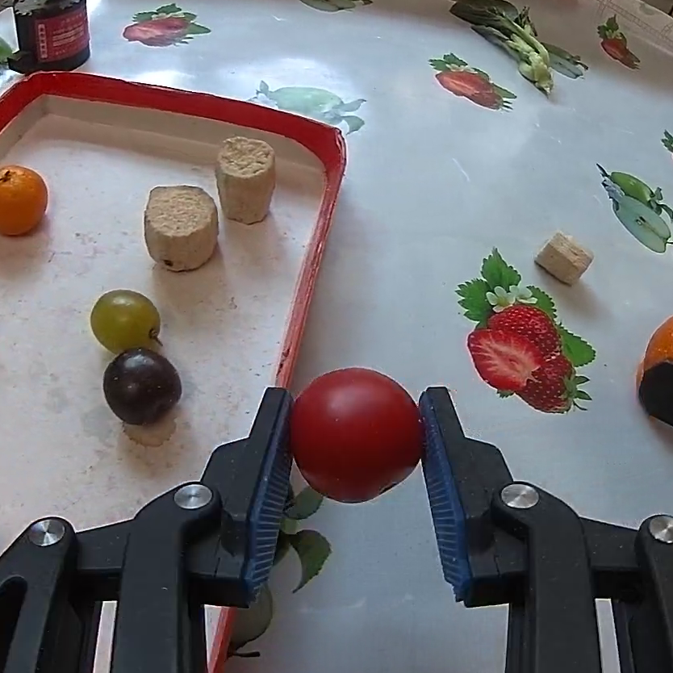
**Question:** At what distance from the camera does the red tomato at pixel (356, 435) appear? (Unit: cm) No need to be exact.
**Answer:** 10cm

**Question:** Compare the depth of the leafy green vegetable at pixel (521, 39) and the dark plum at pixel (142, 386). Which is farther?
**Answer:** The leafy green vegetable

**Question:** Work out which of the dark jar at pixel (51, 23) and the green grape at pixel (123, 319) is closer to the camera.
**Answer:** The green grape

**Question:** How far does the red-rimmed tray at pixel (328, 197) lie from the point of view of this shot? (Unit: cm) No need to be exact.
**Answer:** 24cm

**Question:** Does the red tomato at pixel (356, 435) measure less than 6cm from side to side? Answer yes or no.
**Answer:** Yes

